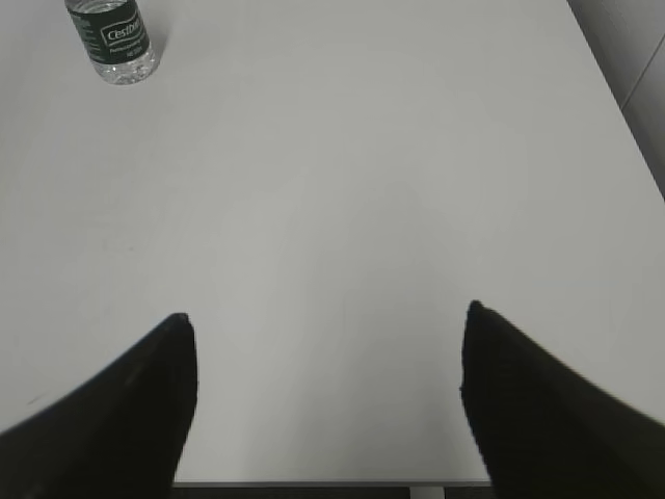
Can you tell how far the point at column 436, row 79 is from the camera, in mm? 522mm
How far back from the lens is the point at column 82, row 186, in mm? 435mm
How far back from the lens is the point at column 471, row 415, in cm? 11.6cm
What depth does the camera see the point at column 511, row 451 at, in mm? 95mm
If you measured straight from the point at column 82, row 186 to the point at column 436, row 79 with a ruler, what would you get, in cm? 35.0cm
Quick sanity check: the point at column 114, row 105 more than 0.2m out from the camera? yes
